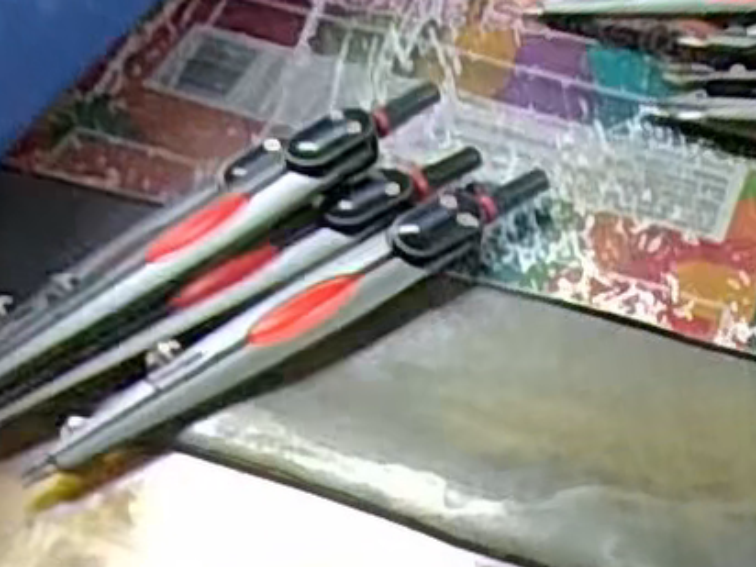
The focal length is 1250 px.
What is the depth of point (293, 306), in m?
0.265
